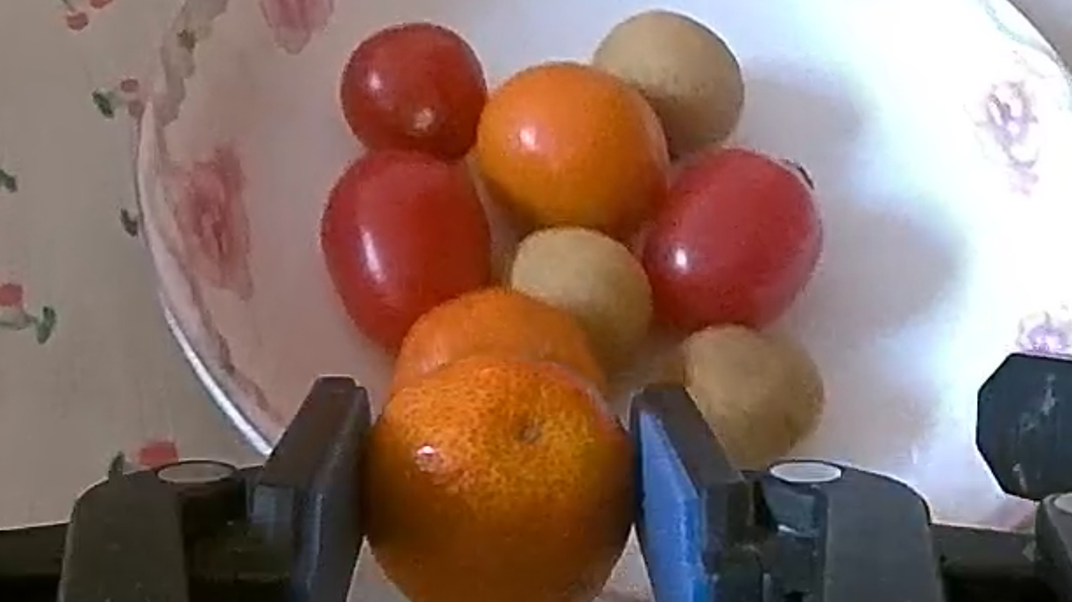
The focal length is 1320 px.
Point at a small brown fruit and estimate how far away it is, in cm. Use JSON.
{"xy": [606, 277], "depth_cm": 21.8}
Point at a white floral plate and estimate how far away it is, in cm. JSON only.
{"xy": [957, 158], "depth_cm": 26.7}
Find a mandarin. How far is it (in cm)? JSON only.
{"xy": [500, 466], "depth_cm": 13.5}
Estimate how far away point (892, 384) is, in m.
0.24
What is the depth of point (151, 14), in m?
0.28
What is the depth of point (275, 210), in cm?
23.5
